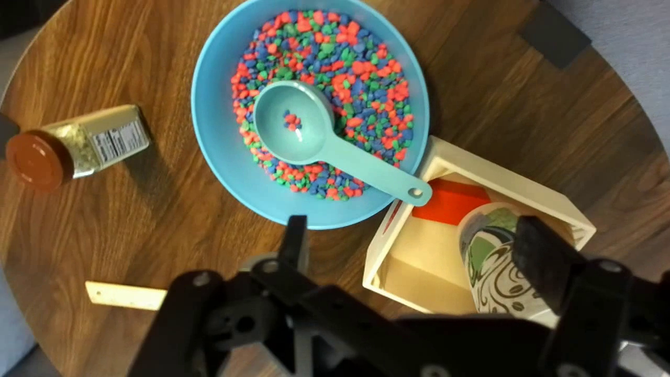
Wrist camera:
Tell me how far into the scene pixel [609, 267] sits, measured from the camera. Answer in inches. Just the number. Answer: 4.5
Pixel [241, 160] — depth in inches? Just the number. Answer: 12.6
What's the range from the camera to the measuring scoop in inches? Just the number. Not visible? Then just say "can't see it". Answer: 10.8
